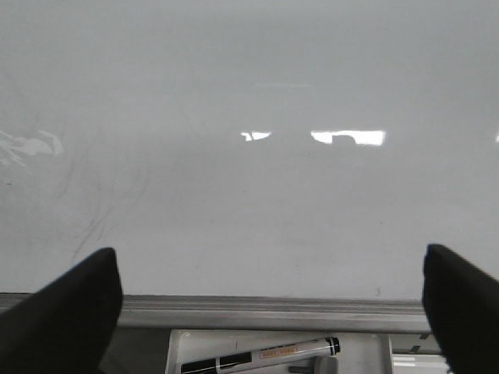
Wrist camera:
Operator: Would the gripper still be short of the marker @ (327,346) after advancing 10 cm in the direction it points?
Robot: Yep
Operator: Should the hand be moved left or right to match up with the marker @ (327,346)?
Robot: right
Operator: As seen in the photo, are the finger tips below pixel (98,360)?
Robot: Nope
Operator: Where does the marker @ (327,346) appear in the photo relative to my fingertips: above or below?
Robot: Below
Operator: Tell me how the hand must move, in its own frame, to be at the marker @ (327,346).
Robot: 5.1 cm to the right, then 21.8 cm down, then 19.5 cm forward
